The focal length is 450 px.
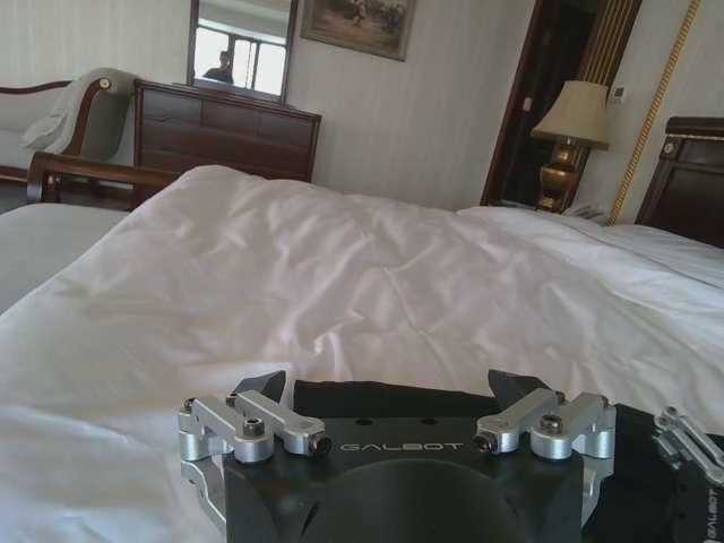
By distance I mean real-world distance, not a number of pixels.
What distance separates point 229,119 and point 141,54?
2.806 feet

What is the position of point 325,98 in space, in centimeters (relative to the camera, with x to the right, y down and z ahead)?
(-29.9, -136.9, 340.7)

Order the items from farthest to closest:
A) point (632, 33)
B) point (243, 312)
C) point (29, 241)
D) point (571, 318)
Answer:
point (632, 33), point (29, 241), point (571, 318), point (243, 312)

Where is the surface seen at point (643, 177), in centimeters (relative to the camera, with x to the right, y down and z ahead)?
(145.1, -52.5, 230.7)

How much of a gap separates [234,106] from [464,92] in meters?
1.85

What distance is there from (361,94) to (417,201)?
0.99m

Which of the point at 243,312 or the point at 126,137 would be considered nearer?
the point at 243,312

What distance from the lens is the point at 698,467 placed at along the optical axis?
31.6 cm

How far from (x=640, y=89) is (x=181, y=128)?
269.2 centimetres

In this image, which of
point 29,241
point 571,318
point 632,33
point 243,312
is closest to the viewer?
point 243,312

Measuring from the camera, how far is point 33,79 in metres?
2.96

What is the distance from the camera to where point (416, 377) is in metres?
0.50

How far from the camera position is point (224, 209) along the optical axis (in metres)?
1.03

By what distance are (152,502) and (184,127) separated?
2.95 metres

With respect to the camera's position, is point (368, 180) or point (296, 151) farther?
point (368, 180)

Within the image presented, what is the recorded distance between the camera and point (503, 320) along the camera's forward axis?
0.73 meters

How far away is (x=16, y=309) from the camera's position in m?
0.43

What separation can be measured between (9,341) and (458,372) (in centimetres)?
44.0

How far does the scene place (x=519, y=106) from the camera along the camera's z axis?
3591 mm

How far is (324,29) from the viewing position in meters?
3.23

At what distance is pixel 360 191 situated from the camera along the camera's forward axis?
3711 millimetres

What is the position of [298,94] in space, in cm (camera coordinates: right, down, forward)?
(-50.0, -138.2, 335.3)

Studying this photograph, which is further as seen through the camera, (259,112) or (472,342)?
(259,112)
